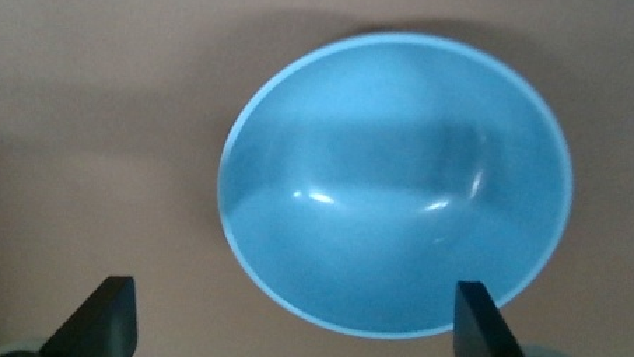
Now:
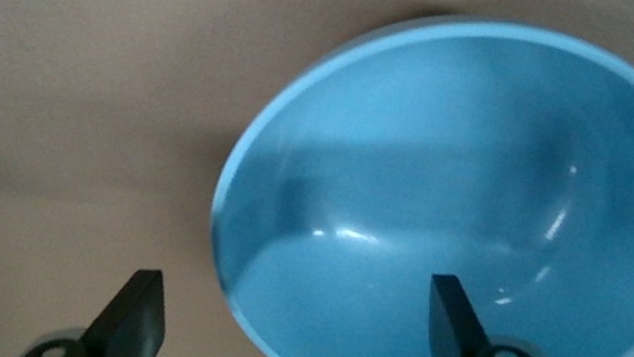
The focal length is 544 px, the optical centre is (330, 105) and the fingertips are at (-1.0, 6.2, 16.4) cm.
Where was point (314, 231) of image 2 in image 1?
[290, 188]
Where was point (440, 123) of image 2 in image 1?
[384, 107]
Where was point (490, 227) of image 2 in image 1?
[424, 186]
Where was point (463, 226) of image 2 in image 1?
[404, 186]
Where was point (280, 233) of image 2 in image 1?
[265, 185]
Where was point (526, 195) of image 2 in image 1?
[451, 161]
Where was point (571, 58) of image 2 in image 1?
[469, 61]
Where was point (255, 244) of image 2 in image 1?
[245, 195]
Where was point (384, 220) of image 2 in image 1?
[344, 180]
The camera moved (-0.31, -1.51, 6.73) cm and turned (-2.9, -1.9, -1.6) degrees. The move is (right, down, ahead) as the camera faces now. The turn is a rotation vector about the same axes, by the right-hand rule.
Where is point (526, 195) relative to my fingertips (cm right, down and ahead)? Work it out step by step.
Same point in image 1: (451, 161)
Lens distortion: small
With the camera's turn undone = (451, 161) rotated by (2.9, 1.9, 1.6) degrees = (468, 137)
Parallax in x = 468 − 526 = -58 px
Pixels from centre = 468 − 330 = 138 px
Depth = (focal length × move right − pixels from centre × move ahead) / parallax = (544 × (-0.31) − 138 × 6.73) / (-58) = (-168.64 − 928.74) / (-58) = -1097.38 / (-58) = 18.9 cm
Right of the camera = (x − centre x) × depth / focal length = (526 − 330) × 18.9 / 544 = 6.8 cm
Down from the camera = (y − centre y) × depth / focal length = (195 − 105) × 18.9 / 544 = 3.1 cm
From the fingertips = (right, down, depth) − fingertips = (6.8, 3.1, 18.9) − (-1.0, 6.2, 16.4) = (7.8, -3.1, 2.5) cm
Between the fingers? no
